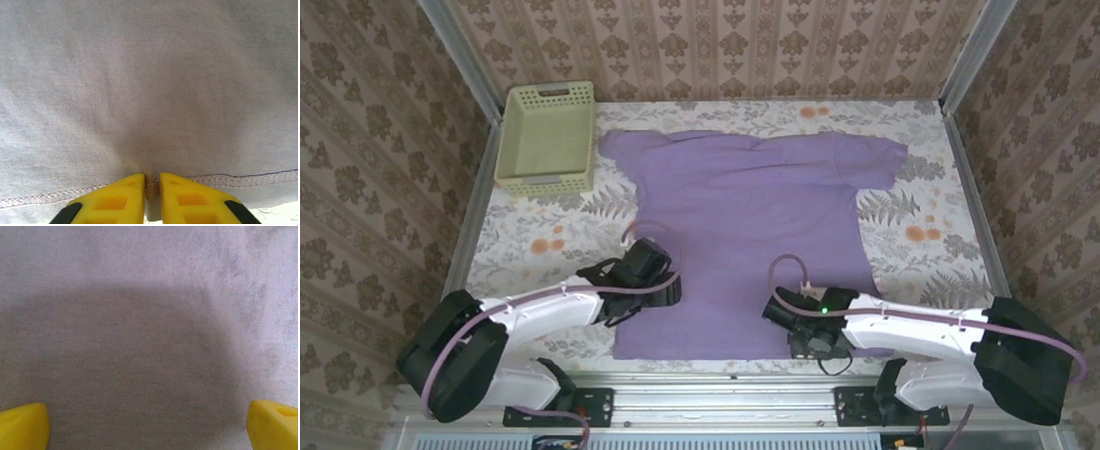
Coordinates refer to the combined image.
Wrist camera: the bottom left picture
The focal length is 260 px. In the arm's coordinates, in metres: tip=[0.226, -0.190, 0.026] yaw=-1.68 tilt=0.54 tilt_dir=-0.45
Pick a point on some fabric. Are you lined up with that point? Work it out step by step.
Fabric: pixel (147, 291)
Spot straight below the gripper: (141, 403)
Offset right in the image ≈ 0.003 m
Offset up in the image ≈ 0.047 m
Image right, in the arm's axes = (cos(yaw), sin(yaw)) = (cos(-1.68), sin(-1.68)) = (-0.109, -0.994)
Image up, in the arm's axes = (-sin(yaw), cos(yaw)) = (0.994, -0.109)
Move = offset right × image right + offset up × image up = 0.003 × (-0.109, -0.994) + 0.047 × (0.994, -0.109) = (0.046, -0.008) m
Goal = tip + move = (0.226, -0.190) + (0.046, -0.008) = (0.272, -0.198) m
Distance to move = √(0.046² + (-0.008)²) = 0.047 m
Lined up (within 0.02 m)? 0.047 ≥ 0.02, so no
